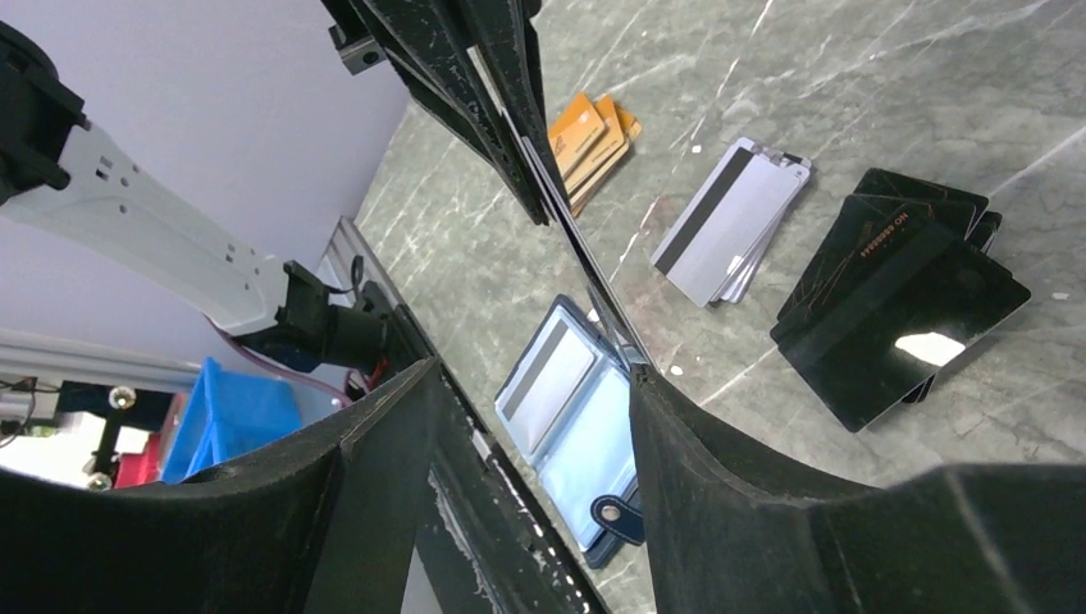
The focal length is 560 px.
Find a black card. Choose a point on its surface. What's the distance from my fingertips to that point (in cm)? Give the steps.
Where the fingertips would meet: at (531, 374), depth ≈ 14.9 cm
Black card: at (888, 331), depth ≈ 23.7 cm
Ahead = object depth − fingertip depth = 23.7 − 14.9 = 8.8 cm
Right of the fingertips ≈ 15.0 cm
Down from the fingertips ≈ -0.7 cm
Total distance = √(ahead² + right² + down²) = √(8.8² + 15.0² + (-0.7)²) = 17.4 cm
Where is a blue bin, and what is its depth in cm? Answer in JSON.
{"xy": [238, 416], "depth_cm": 66.0}
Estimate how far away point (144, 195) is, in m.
0.372
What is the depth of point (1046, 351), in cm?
20.5
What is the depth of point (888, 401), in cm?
23.0
